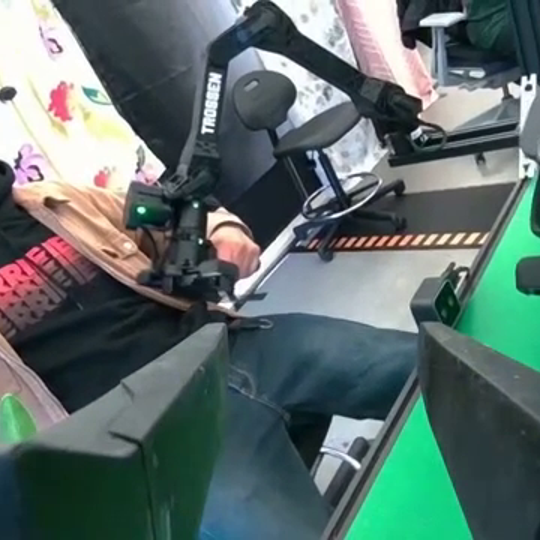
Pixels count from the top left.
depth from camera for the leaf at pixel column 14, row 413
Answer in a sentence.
Relative to the camera, the leaf at pixel column 14, row 413 sits at a depth of 172 mm.
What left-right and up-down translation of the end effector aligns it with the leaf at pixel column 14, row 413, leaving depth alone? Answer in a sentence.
For the TCP to aim directly at the leaf at pixel column 14, row 413, the required in-plane correction is 103 mm to the left and 53 mm down.
